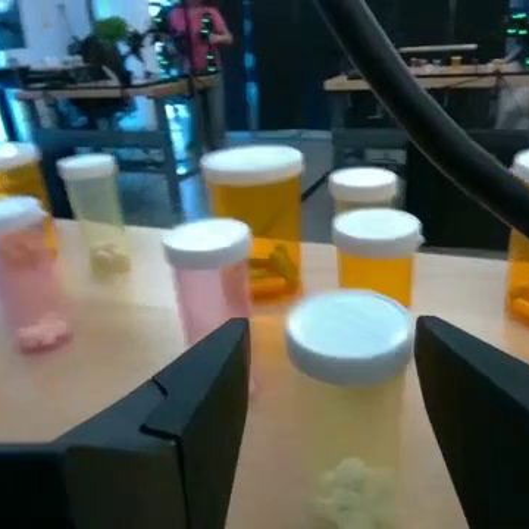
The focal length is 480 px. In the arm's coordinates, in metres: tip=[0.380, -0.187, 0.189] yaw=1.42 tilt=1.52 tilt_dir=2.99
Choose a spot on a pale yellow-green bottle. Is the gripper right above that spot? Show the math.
Pale yellow-green bottle: at (344, 353)
Going straight down, the gripper lands at: (343, 344)
Offset right in the image ~ -0.001 m
Offset up in the image ~ -0.009 m
Image right, in the arm's axes = (cos(yaw), sin(yaw)) = (cos(1.42), sin(1.42)) = (0.150, 0.989)
Image up, in the arm's axes = (-sin(yaw), cos(yaw)) = (-0.989, 0.150)
Move = offset right * image right + offset up * image up = -0.001 * (0.150, 0.989) + (-0.009) * (-0.989, 0.150) = (0.009, -0.002) m
Goal = tip + move = (0.380, -0.187) + (0.009, -0.002) = (0.389, -0.189) m
Distance to move = sqrt(0.009**2 + (-0.002)**2) = 0.009 m
Lined up (within 0.02 m)? 0.009 < 0.02, so yes
